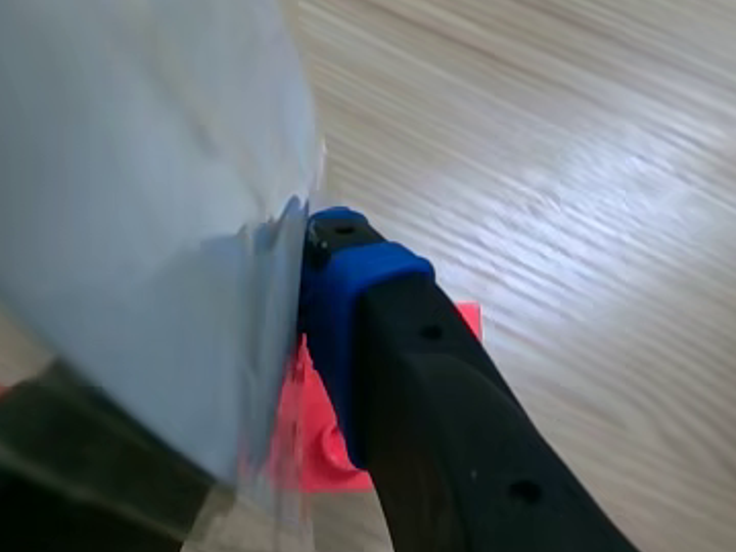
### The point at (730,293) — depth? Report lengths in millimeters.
Seen from the camera, the point at (730,293) lies at a depth of 231 millimeters.

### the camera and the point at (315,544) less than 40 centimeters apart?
yep

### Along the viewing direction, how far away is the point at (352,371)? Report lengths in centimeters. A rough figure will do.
From where the picture was taken, the point at (352,371) is about 11 centimeters away.

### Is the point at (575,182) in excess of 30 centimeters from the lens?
nope

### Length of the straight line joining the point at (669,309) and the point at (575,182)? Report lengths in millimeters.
The distance of the point at (669,309) from the point at (575,182) is about 45 millimeters.

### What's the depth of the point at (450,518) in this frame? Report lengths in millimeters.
Relative to the camera, the point at (450,518) sits at a depth of 69 millimeters.

